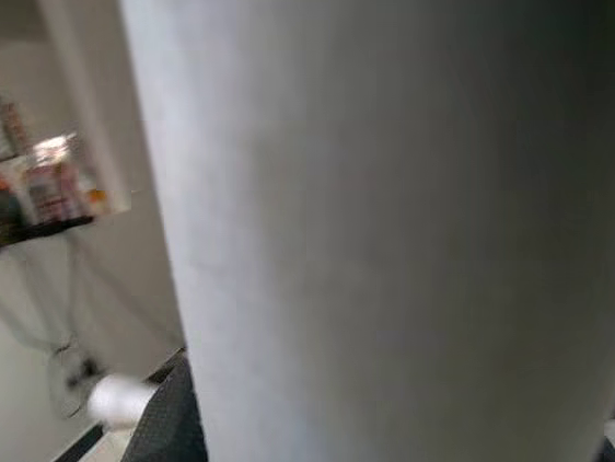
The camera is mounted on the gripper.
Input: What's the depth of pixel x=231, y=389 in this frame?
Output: 2.4 in
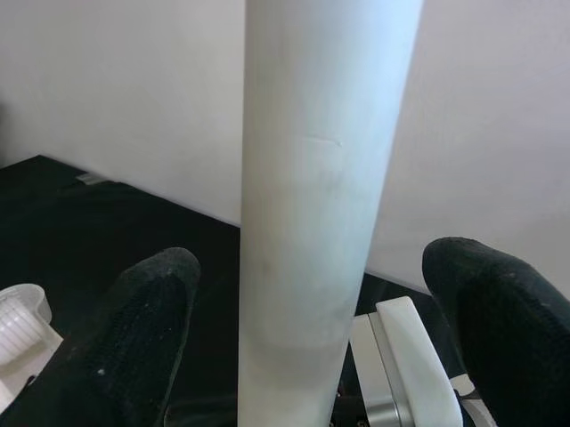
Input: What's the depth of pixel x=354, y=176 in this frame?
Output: 2.9 in
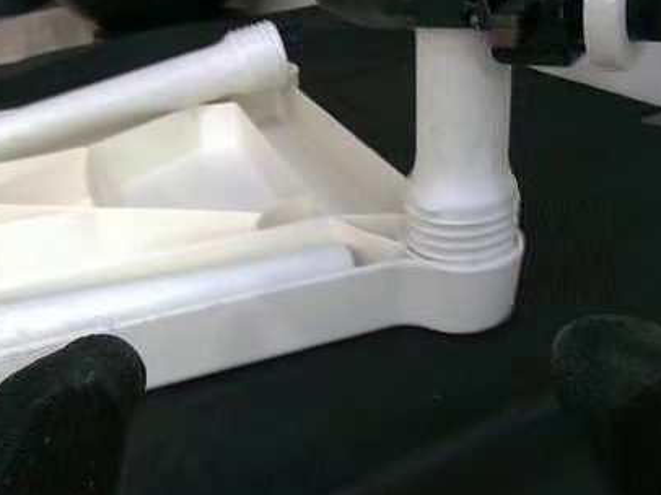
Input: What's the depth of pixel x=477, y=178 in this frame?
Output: 10.9 in
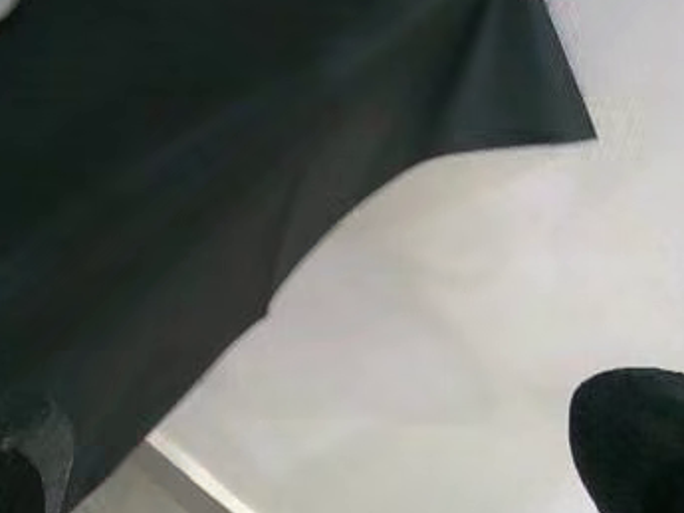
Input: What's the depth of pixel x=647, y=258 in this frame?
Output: 18.1 in
